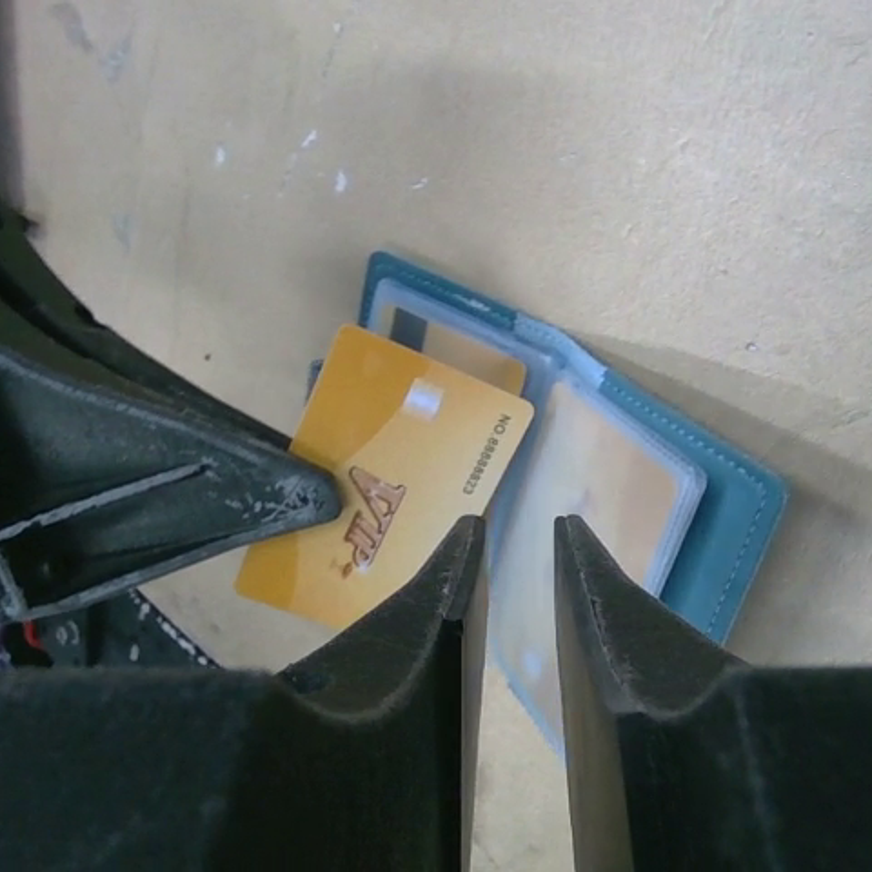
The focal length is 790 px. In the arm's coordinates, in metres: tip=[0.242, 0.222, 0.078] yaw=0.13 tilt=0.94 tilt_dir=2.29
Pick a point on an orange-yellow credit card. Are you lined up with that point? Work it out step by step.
Orange-yellow credit card: pixel (413, 431)
Going straight down, the gripper lands at: (631, 492)
Gap right in the picture ≈ -0.057 m
Gap up in the picture ≈ 0.011 m
Picture right, in the arm's axes = (cos(yaw), sin(yaw)) = (cos(0.13), sin(0.13)) = (0.992, 0.130)
Picture up, in the arm's axes = (-sin(yaw), cos(yaw)) = (-0.130, 0.992)
Move = gap right × picture right + gap up × picture up = -0.057 × (0.992, 0.130) + 0.011 × (-0.130, 0.992) = (-0.058, 0.004) m
Goal = tip + move = (0.242, 0.222) + (-0.058, 0.004) = (0.184, 0.226) m
Distance to move = √((-0.058)² + 0.004²) = 0.058 m
Lined up (within 0.02 m)? 0.058 ≥ 0.02, so no
